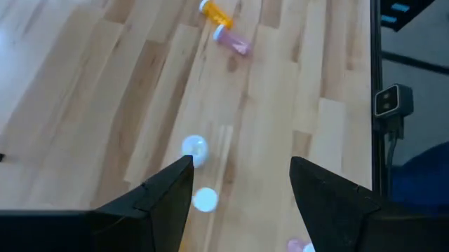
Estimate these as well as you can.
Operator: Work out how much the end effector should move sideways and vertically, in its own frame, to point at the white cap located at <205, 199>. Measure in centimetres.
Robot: left 3.4 centimeters, down 10.5 centimeters
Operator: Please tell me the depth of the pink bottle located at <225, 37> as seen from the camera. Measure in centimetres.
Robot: 39.2 centimeters
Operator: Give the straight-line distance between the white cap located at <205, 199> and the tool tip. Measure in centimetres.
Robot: 15.8 centimeters
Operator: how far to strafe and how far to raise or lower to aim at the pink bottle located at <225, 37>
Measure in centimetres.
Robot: left 1.2 centimeters, up 6.9 centimeters
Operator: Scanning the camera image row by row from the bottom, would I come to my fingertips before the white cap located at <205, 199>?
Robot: no
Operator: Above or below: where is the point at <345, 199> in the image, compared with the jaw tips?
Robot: below
